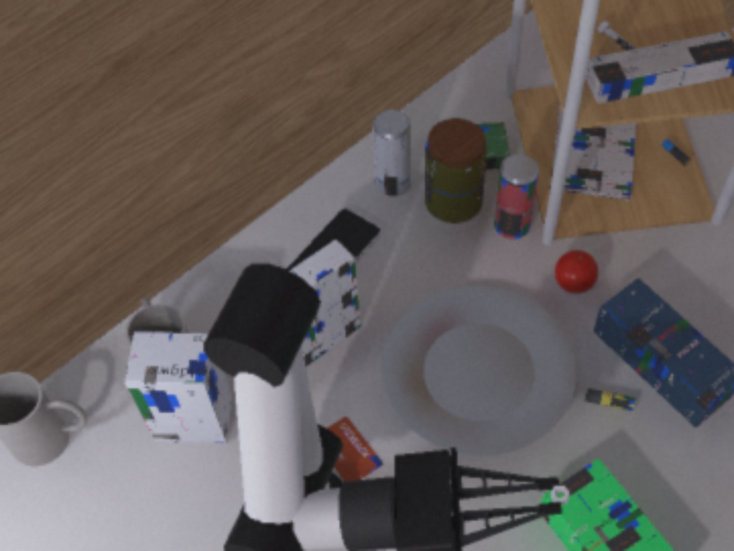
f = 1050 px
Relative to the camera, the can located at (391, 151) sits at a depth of 4.9 feet.
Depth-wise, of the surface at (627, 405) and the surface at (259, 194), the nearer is the surface at (627, 405).
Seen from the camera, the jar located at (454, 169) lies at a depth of 4.7 feet.
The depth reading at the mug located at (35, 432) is 4.2 feet.
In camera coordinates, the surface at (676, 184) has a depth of 5.1 feet.
